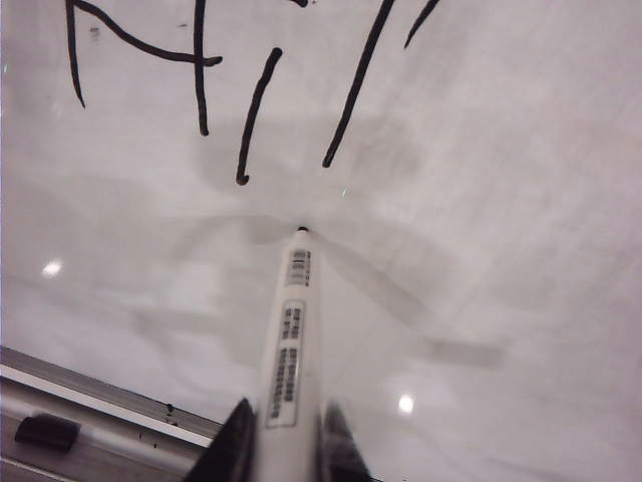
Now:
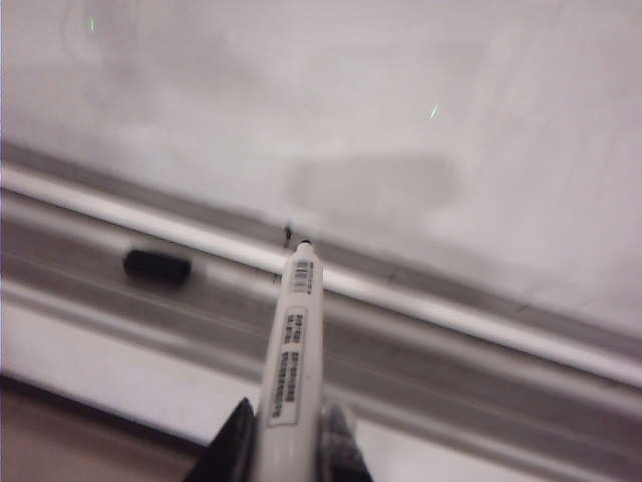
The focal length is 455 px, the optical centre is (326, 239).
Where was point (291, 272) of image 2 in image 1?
moved
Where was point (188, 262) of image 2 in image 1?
[76, 429]
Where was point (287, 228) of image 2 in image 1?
[169, 404]
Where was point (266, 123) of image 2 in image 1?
[152, 339]
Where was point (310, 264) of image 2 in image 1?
moved
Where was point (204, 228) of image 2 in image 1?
[94, 397]
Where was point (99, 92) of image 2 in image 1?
out of view
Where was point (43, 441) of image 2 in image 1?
out of view
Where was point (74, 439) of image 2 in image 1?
out of view
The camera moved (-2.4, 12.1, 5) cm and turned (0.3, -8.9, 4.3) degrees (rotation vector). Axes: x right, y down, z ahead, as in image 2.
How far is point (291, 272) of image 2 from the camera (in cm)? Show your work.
In image 1: it moved, so can't triangulate
Depth by eye ≈ 14.2 cm
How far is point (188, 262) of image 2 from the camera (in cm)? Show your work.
In image 1: (76, 429)
Lens distortion: small
Corrected for the turn = (76, 429) rotated by (-0.3, 8.9, -4.3) degrees = (175, 434)
Parallax in y = 434 − 262 = 172 px
Pixels from centre = 434 − 239 = 195 px
Depth = (focal length × move down − pixels from centre × move ahead) / parallax = (455 × 12.1 − 195 × 5) / 172 = (5505.5 − 975) / 172 = 4530.5 / 172 = 26.3 cm
